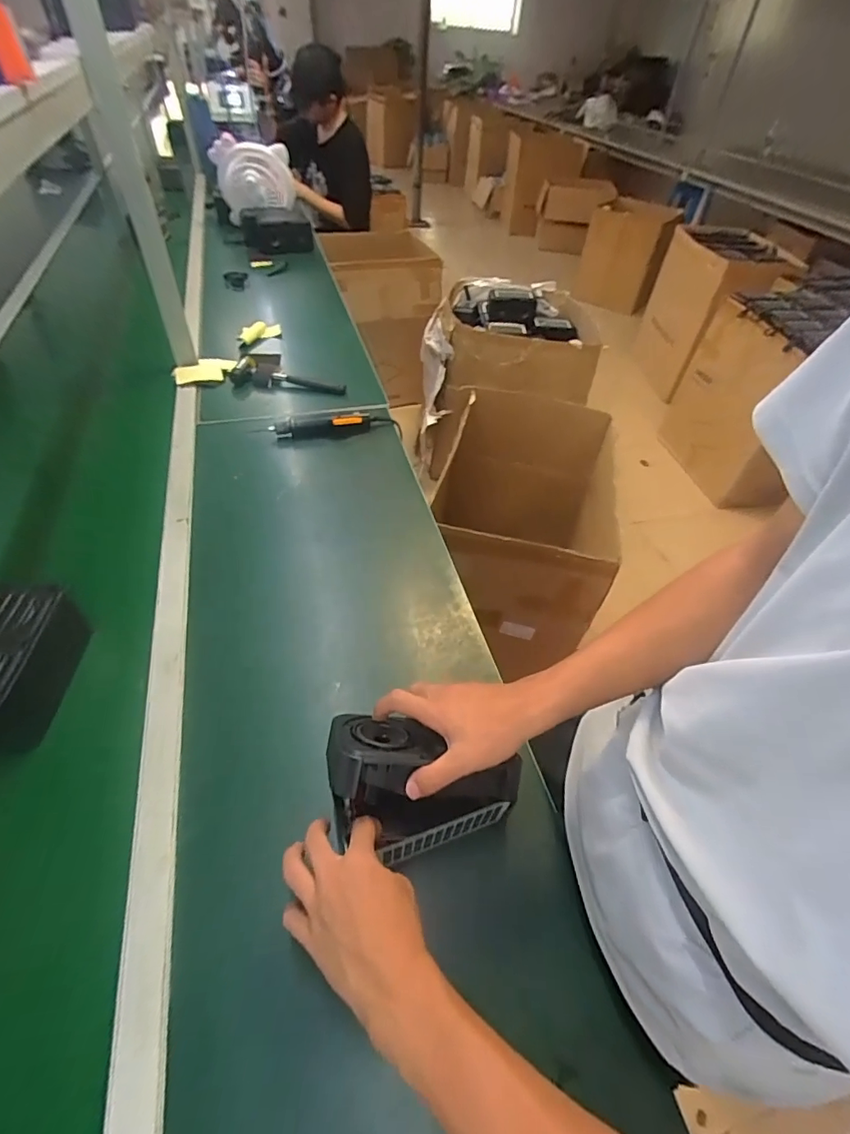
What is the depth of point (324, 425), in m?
1.00
